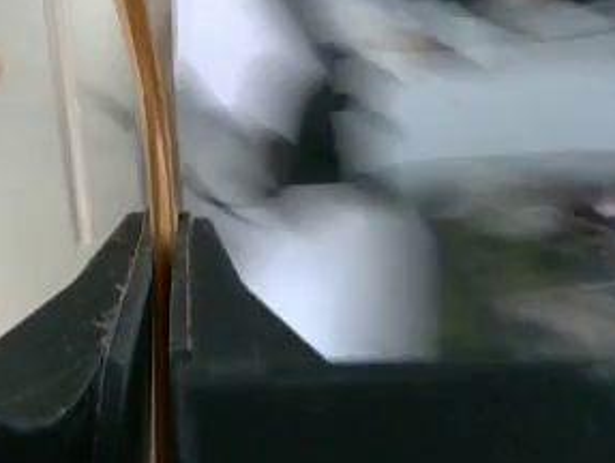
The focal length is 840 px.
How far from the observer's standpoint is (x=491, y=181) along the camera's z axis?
1.687ft

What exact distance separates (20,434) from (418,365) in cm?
2.1

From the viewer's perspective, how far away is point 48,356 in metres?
0.084

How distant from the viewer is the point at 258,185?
550mm

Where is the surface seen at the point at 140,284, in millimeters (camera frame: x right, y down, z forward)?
(-23, 7, 114)

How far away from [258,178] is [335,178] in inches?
2.18

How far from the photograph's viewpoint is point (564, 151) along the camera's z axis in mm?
491

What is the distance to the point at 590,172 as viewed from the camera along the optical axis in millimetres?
499

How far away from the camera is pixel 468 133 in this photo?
0.500 metres

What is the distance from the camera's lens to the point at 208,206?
560 millimetres

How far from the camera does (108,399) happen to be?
0.079 m

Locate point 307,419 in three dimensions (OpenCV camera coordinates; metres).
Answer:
(0.000, 0.007, 0.034)

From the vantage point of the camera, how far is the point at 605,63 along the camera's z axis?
1.596 ft

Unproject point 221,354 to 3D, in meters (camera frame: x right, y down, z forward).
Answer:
(-0.009, 0.012, 0.086)
